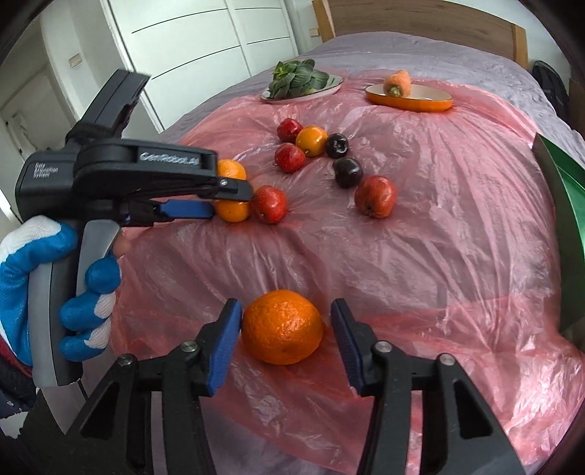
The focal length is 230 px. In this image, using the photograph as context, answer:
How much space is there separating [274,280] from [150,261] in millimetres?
115

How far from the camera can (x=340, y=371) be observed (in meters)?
0.098

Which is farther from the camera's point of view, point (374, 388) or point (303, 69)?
point (303, 69)

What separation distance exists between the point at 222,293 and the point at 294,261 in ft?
0.175

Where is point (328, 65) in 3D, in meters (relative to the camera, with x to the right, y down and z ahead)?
(0.145, -0.615, 0.580)

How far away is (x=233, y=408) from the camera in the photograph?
0.097 m

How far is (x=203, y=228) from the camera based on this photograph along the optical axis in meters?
0.197

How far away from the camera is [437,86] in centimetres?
29.5

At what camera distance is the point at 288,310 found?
0.347 feet

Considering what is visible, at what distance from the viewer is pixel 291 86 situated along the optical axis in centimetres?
35.9

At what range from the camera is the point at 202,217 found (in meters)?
0.203

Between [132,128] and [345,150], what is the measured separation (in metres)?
1.319

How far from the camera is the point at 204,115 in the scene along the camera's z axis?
0.472 meters

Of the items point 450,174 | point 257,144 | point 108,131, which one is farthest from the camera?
point 257,144

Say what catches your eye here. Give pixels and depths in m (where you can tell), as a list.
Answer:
- bed [421,51]
- lone dimpled orange [282,327]: 0.102 m

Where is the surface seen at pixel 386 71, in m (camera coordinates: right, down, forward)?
(0.256, -0.444, 0.404)

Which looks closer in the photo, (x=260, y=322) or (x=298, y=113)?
(x=260, y=322)

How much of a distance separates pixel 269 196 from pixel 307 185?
0.044 meters
